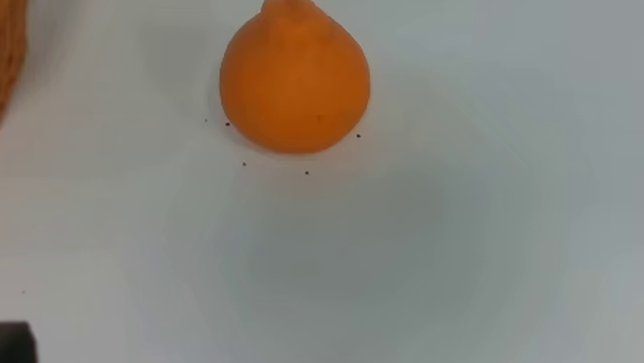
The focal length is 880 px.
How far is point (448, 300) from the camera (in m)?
0.427
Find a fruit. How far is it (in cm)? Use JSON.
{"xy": [295, 71], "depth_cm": 45.5}
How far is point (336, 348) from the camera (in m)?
0.415
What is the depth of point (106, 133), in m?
0.519
